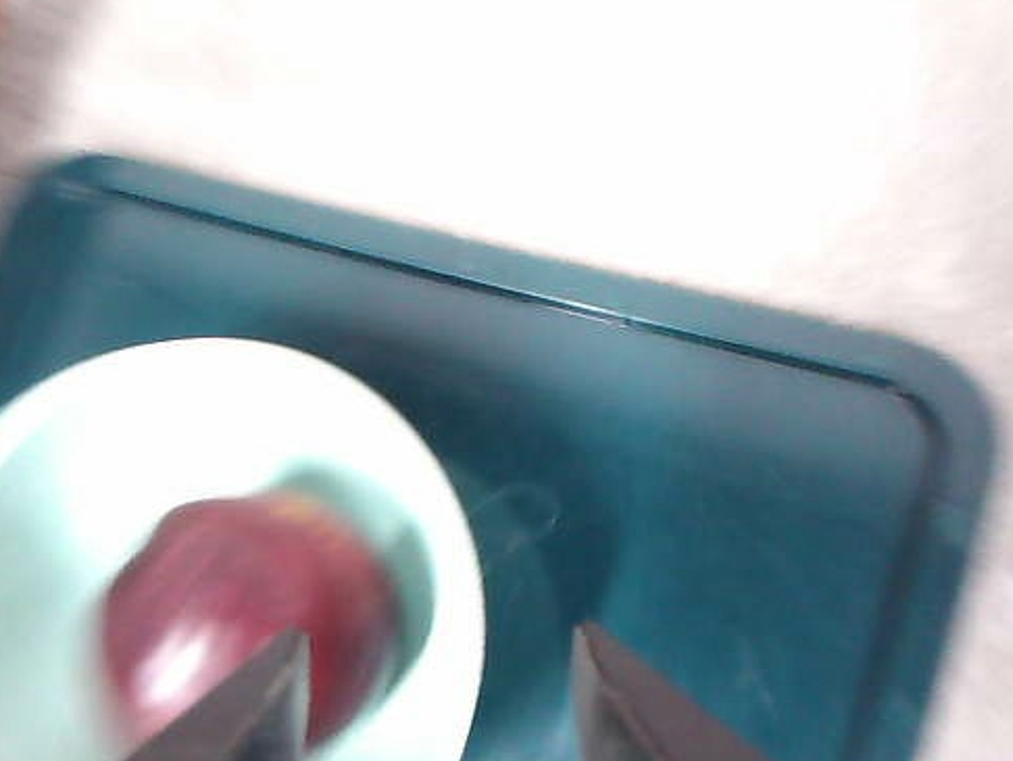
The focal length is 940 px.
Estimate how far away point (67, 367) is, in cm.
26.4
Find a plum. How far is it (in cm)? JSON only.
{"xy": [240, 614], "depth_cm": 17.7}
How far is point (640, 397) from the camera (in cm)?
22.5
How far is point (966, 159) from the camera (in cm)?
22.1
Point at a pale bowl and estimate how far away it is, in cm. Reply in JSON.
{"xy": [5, 561], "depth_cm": 20.9}
